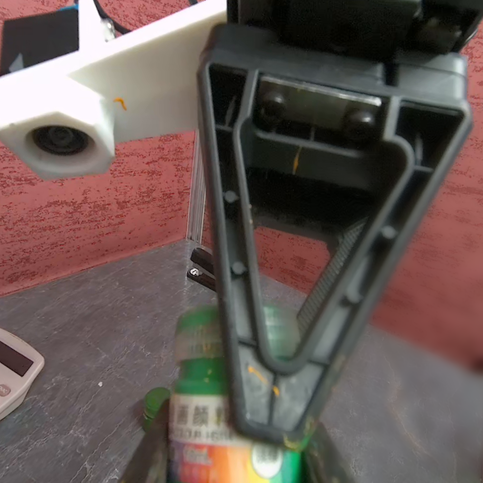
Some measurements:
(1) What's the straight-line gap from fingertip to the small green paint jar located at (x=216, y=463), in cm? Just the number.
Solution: 2.9
